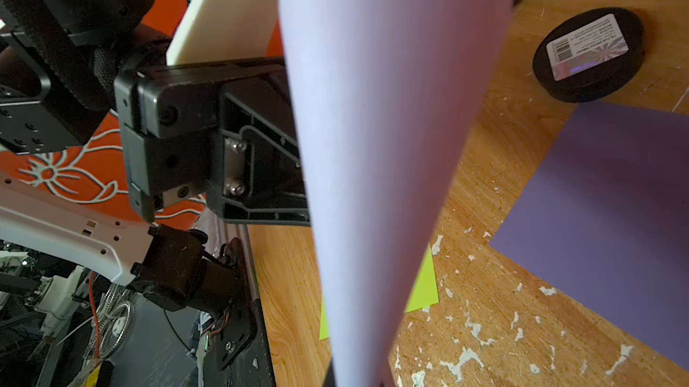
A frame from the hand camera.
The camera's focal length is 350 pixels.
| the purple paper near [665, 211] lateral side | Right |
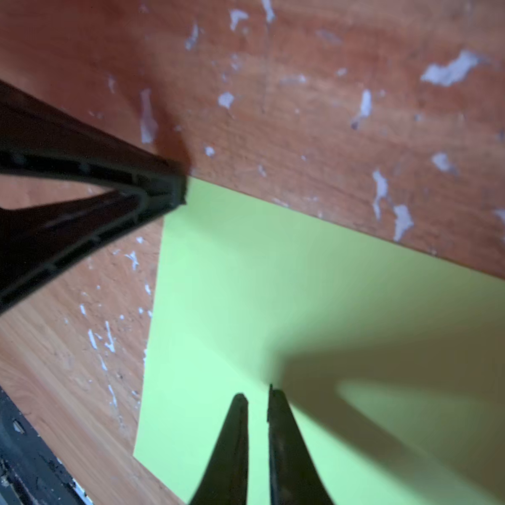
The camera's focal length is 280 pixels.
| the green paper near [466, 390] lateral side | Right |
